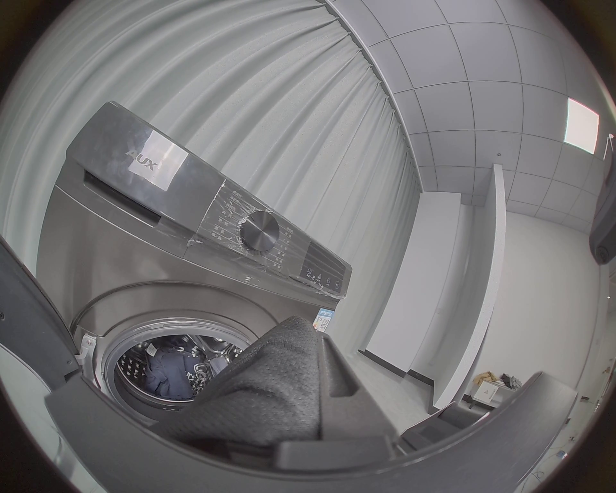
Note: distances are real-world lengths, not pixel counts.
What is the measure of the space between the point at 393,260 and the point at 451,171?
1.653 m

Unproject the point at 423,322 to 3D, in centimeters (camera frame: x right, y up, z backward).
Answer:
(160.0, -106.3, -187.4)

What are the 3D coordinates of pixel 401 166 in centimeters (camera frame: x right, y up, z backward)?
(118.3, 100.3, -181.9)

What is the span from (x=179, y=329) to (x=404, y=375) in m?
2.672

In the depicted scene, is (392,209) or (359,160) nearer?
(359,160)

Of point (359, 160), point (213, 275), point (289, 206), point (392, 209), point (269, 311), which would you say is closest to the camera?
point (213, 275)

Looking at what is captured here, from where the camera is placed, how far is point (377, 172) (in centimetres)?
144.7

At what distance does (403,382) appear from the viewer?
154.9 centimetres

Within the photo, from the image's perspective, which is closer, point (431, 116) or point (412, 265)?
point (431, 116)

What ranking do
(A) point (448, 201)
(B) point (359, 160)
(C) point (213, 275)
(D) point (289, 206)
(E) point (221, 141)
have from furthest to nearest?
(A) point (448, 201) > (B) point (359, 160) > (D) point (289, 206) > (E) point (221, 141) > (C) point (213, 275)

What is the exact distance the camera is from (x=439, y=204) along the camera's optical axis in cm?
231.9

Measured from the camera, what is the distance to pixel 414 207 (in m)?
2.413

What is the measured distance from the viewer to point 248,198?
0.233 m

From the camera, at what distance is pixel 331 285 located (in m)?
0.378

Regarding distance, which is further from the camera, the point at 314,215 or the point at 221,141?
the point at 314,215

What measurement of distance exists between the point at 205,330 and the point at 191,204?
0.626ft

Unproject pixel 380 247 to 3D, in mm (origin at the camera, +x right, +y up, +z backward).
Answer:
(788, -26, -1734)

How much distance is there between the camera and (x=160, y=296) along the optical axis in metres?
0.177

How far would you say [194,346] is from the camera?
47.2cm

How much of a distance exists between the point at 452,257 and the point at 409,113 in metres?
2.095

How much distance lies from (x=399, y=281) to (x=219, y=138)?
2.650m

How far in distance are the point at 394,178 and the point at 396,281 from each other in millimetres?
1502

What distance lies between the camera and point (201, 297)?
0.215 meters
